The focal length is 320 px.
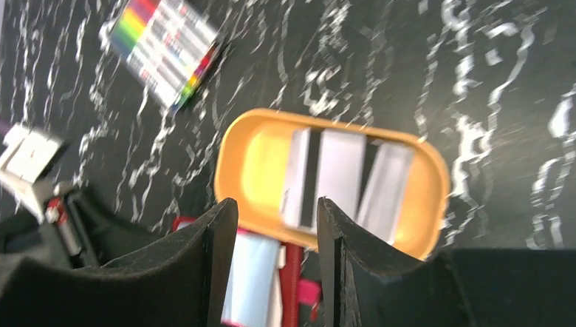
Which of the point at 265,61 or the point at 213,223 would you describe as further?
the point at 265,61

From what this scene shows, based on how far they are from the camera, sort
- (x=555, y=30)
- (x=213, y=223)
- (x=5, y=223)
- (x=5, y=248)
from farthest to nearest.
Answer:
(x=5, y=223), (x=5, y=248), (x=555, y=30), (x=213, y=223)

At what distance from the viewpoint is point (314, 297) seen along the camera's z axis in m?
0.297

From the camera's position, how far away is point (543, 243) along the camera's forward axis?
22.6 cm

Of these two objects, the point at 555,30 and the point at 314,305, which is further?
the point at 314,305

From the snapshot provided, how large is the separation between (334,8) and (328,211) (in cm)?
23.7

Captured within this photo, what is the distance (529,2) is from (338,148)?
17.4cm

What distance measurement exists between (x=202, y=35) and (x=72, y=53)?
0.241 m

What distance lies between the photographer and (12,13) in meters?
0.514

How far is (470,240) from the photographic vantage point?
0.246m

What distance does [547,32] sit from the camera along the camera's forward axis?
0.226 metres

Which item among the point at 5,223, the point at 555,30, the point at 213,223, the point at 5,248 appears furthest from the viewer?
the point at 5,223

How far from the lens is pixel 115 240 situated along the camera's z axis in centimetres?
29.7

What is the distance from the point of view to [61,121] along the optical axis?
462mm

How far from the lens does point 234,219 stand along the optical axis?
0.139 metres

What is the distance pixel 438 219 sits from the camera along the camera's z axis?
0.721 ft

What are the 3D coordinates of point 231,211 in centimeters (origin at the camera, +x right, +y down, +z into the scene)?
(-2.3, 2.0, 13.3)

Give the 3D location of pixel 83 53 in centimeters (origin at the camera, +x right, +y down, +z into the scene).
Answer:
(-28.2, -15.1, 44.1)

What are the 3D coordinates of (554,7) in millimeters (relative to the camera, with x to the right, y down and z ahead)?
(190, -110, 224)

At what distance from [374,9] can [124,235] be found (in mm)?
305

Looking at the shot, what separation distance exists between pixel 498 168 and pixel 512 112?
4.3 cm

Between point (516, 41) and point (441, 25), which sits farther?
point (441, 25)

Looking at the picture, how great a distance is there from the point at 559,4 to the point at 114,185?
0.479 metres
